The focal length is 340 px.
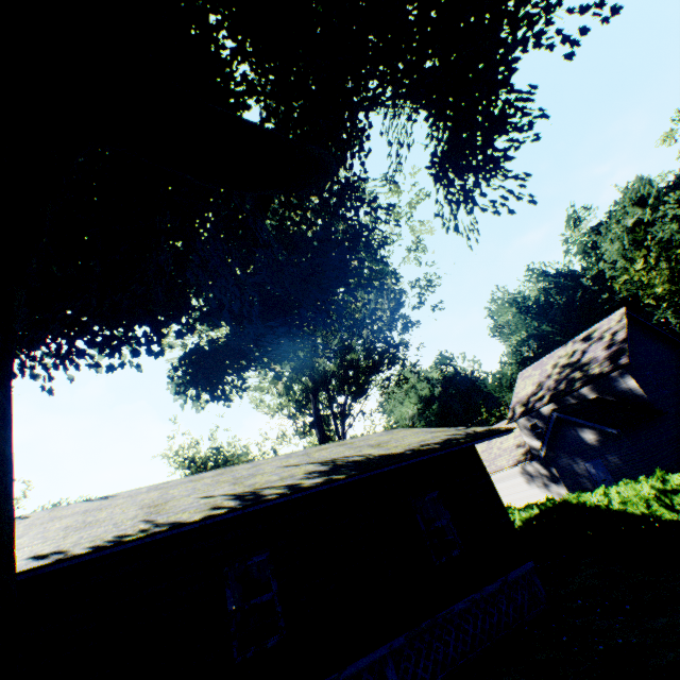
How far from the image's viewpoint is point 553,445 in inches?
906

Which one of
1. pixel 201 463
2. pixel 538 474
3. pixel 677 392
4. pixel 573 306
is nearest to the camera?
pixel 677 392

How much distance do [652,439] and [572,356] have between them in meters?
10.2

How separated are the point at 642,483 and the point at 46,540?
16923 millimetres

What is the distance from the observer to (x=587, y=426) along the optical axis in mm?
21016

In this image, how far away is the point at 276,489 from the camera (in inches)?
305

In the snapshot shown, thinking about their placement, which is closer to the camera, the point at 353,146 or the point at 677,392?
the point at 353,146

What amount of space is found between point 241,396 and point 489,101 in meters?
12.4

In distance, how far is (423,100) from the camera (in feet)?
36.2

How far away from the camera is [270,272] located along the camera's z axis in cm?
820

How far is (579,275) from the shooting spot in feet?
203

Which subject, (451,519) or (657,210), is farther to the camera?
(657,210)

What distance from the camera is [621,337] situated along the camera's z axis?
989 inches

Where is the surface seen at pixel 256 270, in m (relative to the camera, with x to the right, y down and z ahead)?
(-3.12, -2.60, 12.70)

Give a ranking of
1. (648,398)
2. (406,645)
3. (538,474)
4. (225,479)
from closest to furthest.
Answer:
(406,645) → (225,479) → (648,398) → (538,474)

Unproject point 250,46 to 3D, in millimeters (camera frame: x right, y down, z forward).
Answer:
(-2408, -7878, 9117)

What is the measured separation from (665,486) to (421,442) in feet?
24.7

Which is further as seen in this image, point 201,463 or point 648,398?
point 201,463

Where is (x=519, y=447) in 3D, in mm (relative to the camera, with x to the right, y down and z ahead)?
(16965, 10219, 32219)

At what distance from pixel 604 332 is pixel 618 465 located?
40.2 feet

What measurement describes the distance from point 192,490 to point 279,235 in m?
8.35

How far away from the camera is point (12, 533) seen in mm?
2365

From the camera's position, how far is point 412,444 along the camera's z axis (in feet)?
34.9
